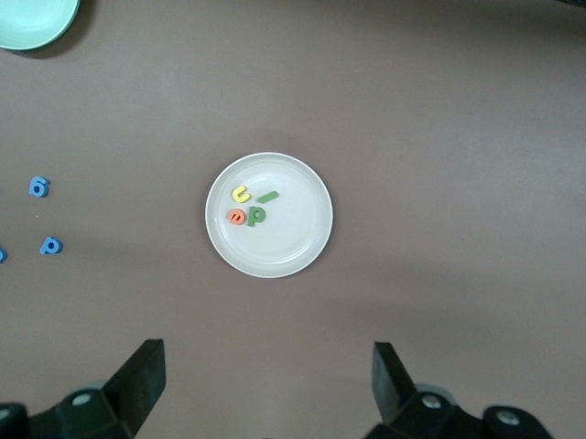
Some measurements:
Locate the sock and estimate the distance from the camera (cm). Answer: can't see any sock
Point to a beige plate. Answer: [293, 238]
